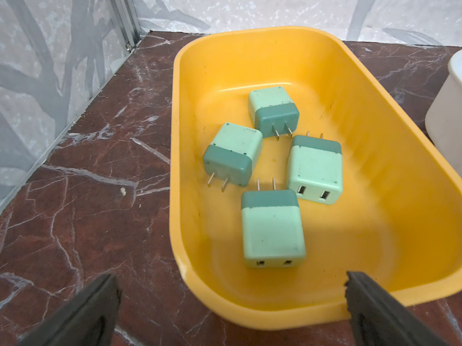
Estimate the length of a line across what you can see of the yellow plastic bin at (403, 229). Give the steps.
Real size ≈ 16.2 cm
Opposite edges: (170, 192), (440, 154)
Size in pixels = √((440 - 170)² + (192 - 154)²) = 273 px
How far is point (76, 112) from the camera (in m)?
0.357
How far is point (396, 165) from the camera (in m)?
0.168
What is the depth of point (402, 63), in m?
0.319
